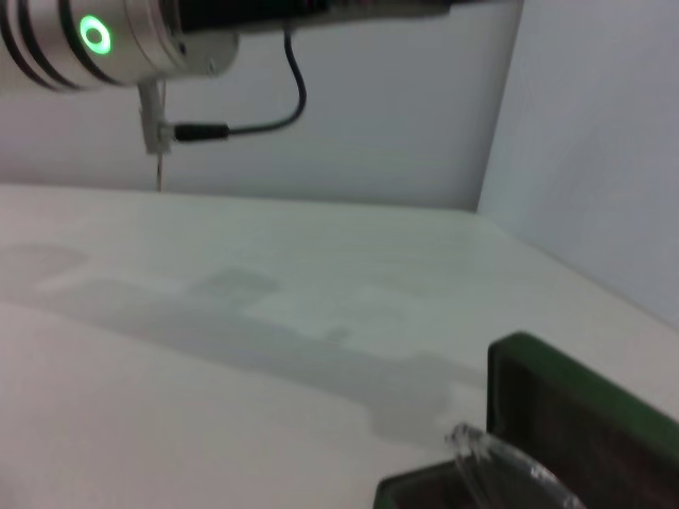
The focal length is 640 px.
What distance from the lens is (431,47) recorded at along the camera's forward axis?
2.166ft

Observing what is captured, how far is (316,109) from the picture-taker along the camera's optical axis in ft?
2.12

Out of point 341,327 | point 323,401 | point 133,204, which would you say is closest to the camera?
point 323,401

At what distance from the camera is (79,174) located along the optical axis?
23.32 inches

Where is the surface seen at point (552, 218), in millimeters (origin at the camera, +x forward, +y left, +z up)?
(622, -198, 36)

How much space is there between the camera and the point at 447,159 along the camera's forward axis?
72.2 cm

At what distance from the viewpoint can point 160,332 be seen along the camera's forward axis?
14.86 inches

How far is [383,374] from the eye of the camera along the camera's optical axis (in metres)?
0.37

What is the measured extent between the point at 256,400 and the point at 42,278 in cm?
18.9

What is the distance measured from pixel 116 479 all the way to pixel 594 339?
0.34 metres

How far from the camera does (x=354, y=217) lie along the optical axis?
2.209ft

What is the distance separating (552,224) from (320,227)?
0.22 metres

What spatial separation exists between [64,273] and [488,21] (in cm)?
48.4

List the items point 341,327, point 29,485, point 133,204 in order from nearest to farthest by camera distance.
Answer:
1. point 29,485
2. point 341,327
3. point 133,204

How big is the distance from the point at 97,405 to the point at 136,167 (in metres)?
0.35

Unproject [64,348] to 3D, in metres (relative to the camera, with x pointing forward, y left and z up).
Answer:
(0.345, 0.150, -0.049)

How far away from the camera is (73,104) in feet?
1.85

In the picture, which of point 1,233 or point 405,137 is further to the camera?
point 405,137

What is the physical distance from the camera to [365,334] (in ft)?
1.37

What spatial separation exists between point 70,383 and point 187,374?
0.182 ft

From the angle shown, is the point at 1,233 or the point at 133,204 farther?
the point at 133,204

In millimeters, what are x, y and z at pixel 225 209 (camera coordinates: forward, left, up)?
(628, 118, 46)

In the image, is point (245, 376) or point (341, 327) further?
point (341, 327)
